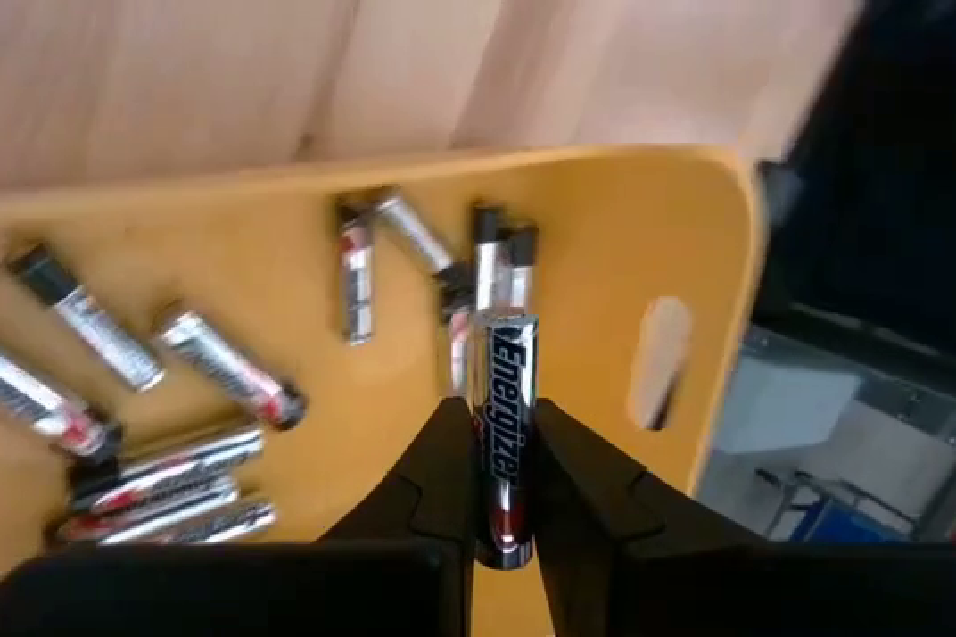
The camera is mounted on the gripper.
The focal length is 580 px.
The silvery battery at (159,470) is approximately 14mm in width.
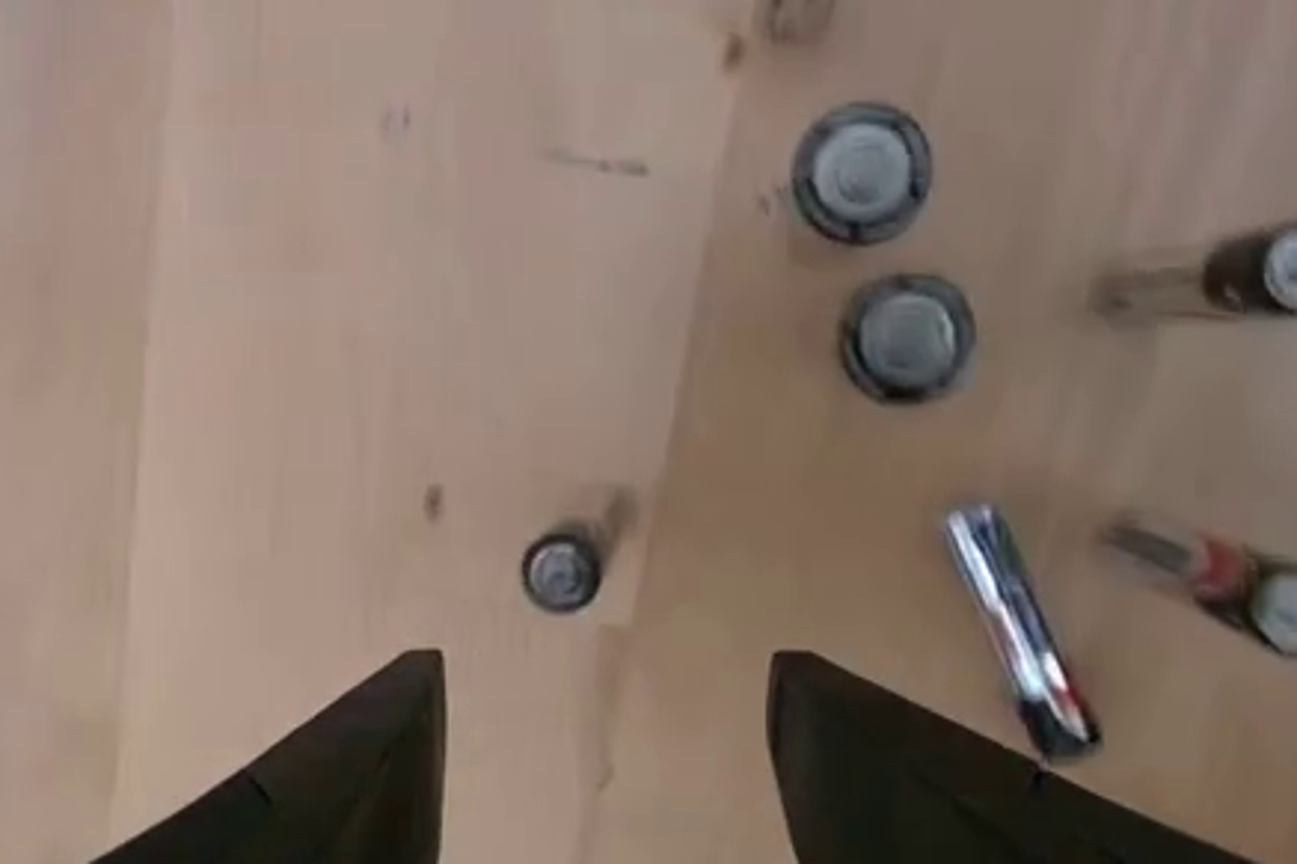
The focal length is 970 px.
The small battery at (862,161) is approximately 14mm in width.
